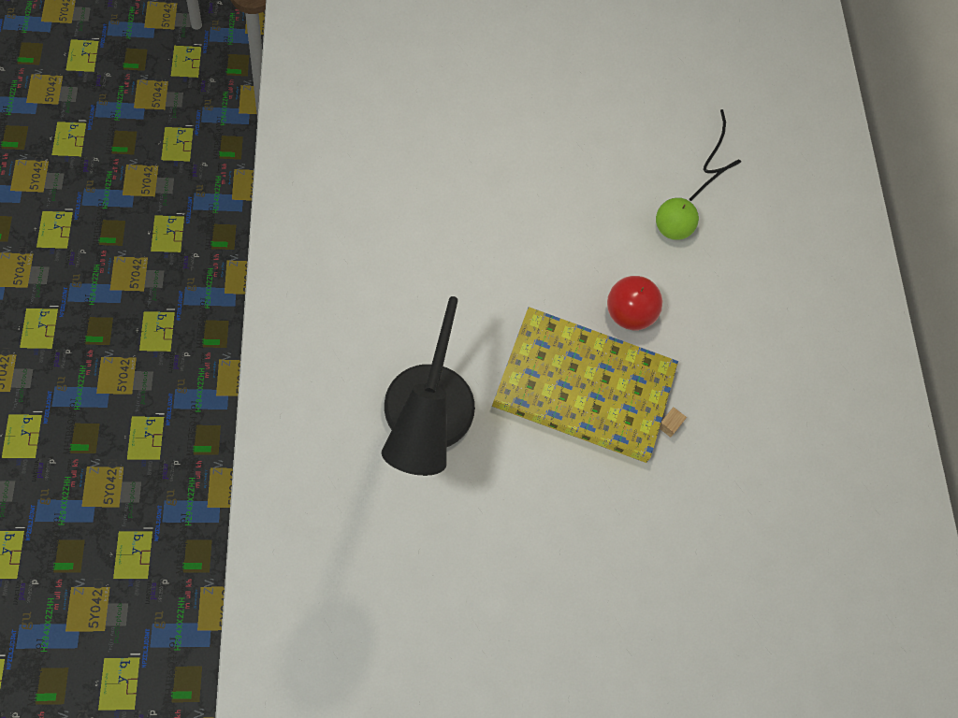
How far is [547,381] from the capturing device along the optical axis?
61.01 inches

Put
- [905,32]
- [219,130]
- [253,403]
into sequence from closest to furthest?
[253,403] → [905,32] → [219,130]

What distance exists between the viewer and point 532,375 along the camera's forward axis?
1.55 m

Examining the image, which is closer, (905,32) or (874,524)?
(874,524)

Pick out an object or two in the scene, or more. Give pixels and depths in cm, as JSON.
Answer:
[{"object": "book", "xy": [587, 384], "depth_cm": 155.5}]

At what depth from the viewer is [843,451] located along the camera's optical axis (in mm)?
1588

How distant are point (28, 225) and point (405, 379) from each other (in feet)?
4.53

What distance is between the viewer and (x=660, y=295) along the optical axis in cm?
158.6

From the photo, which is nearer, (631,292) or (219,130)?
(631,292)

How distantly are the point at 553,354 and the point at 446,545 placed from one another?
1.070 ft

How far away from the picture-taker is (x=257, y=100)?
99.62 inches

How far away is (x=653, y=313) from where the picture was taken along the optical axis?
5.173ft

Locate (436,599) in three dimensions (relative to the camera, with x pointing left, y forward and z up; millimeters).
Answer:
(57, 1423, -325)

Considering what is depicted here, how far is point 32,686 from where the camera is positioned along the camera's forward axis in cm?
206.4

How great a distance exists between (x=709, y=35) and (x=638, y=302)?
0.62 meters

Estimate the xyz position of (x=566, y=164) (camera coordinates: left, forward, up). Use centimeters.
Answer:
(-14.4, 174.4, 32.2)

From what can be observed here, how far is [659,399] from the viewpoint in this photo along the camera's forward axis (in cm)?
155.9

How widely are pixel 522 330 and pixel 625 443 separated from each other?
227 millimetres
